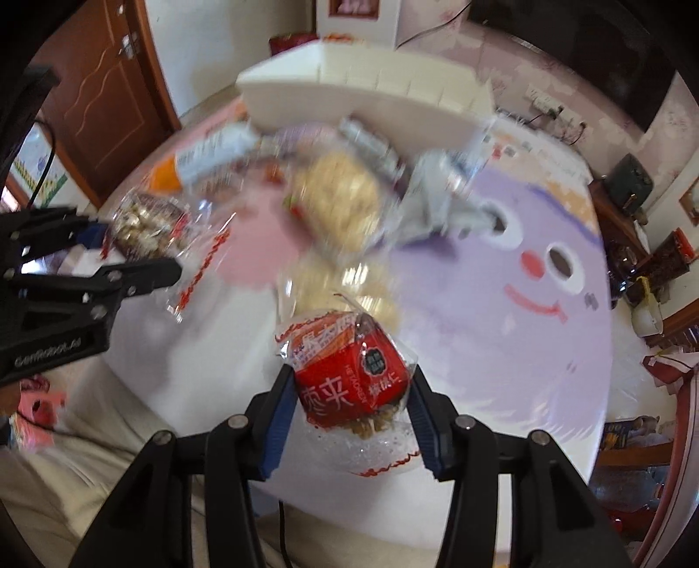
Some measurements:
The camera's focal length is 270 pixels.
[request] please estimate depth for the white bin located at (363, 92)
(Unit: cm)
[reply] From where the picture was taken, the white bin located at (363, 92) is about 20.8 cm away.
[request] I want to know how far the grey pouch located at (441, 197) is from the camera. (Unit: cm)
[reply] From the lens, the grey pouch located at (441, 197) is about 18.4 cm away.
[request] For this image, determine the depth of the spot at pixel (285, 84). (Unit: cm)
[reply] Looking through the camera, the spot at pixel (285, 84) is about 21.8 cm away.
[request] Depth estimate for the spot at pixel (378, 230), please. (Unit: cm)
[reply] Relative to the camera, the spot at pixel (378, 230) sits at a depth of 18.6 cm.
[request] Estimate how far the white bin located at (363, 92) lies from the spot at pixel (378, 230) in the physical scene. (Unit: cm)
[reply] Straight-line distance, the spot at pixel (378, 230) to the white bin located at (363, 92): 16.0 cm.
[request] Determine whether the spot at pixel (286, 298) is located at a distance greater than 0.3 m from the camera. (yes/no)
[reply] no
